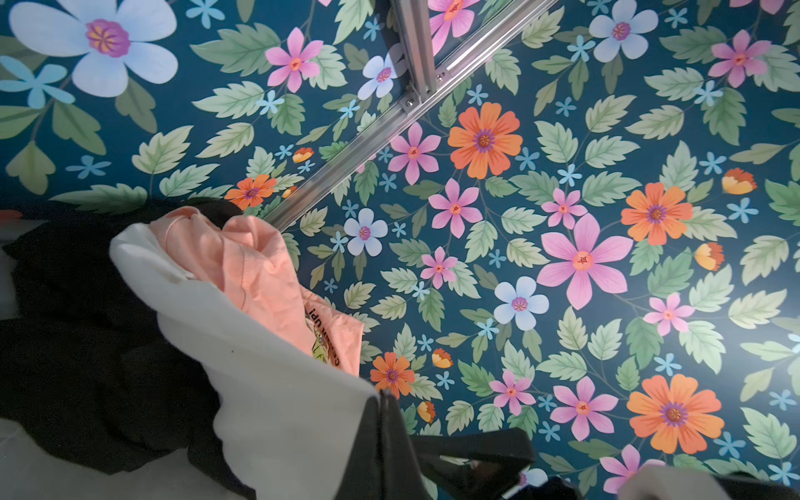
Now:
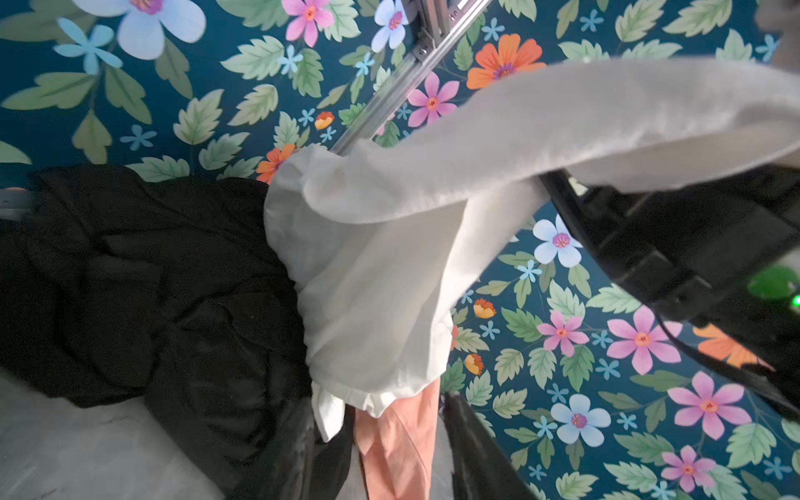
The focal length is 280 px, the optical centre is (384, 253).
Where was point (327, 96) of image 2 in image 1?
[308, 134]
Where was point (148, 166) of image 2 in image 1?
[98, 192]
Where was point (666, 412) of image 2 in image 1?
[597, 479]
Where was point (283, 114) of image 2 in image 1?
[258, 148]
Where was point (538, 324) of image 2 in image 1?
[491, 380]
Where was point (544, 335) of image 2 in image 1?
[495, 391]
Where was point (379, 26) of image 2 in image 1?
[367, 79]
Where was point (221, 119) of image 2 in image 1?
[188, 152]
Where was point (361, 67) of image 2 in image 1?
[346, 112]
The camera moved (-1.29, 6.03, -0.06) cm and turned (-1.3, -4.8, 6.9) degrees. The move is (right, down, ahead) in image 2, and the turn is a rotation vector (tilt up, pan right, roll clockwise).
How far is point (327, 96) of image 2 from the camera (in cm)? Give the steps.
Same point in image 1: (308, 134)
Lens distortion: small, but non-square pixels can throw off triangulation
Depth by eye ≈ 42.6 cm
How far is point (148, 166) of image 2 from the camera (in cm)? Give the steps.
Same point in image 1: (98, 192)
Lens distortion: small
Corrected for the turn = (98, 192) rotated by (1.3, 4.8, -6.9) degrees = (136, 221)
Disparity in y = 221 - 166 = 55 px
Pixels from centre = 221 - 253 = -32 px
Depth = (focal length * move down - pixels from centre * move ahead) / disparity = (280 * 6.03 - (-32) * (-0.06)) / 55 = (1688.4 - 1.92) / 55 = 1686.48 / 55 = 30.7 cm
